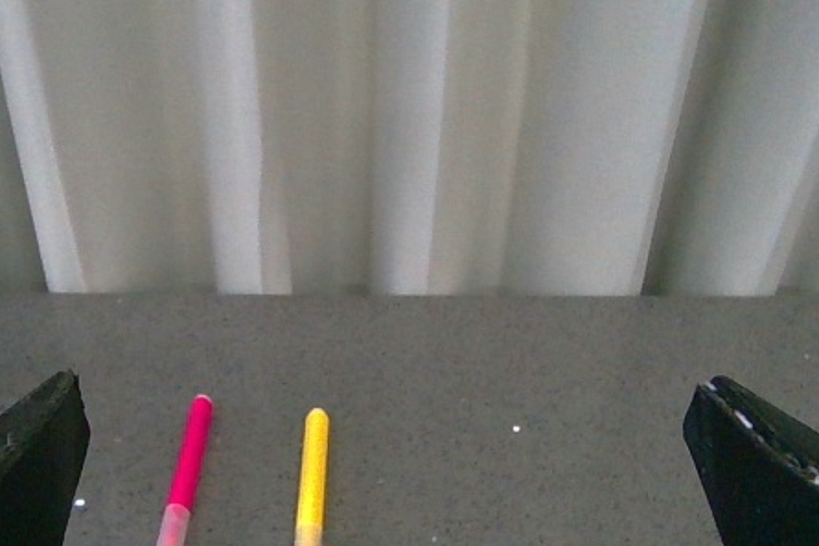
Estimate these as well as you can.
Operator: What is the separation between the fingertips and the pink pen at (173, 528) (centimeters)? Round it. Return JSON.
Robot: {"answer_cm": 37}
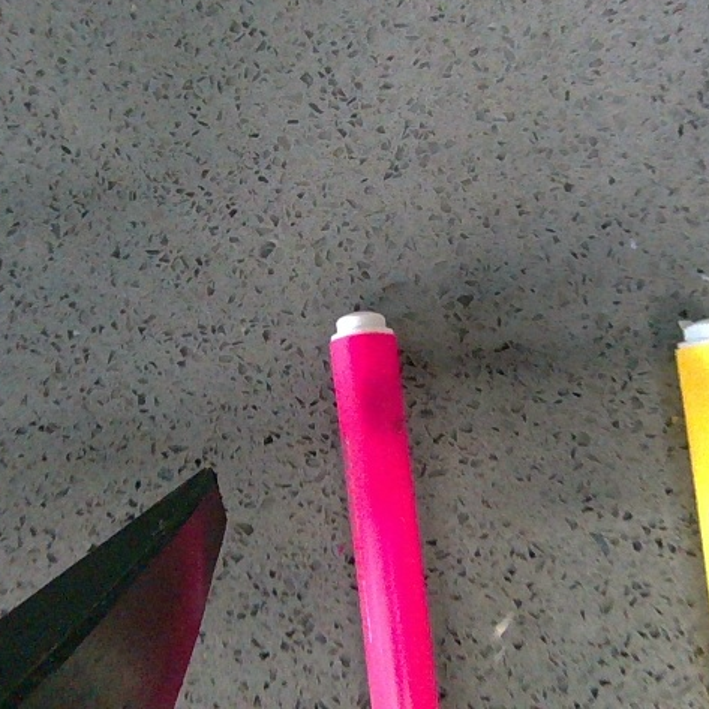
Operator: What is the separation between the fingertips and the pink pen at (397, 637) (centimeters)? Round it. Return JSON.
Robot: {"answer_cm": 5}
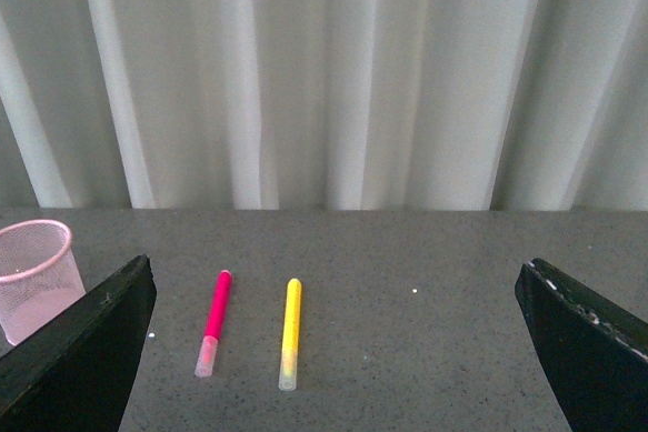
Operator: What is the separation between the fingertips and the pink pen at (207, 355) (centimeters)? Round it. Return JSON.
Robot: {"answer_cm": 37}
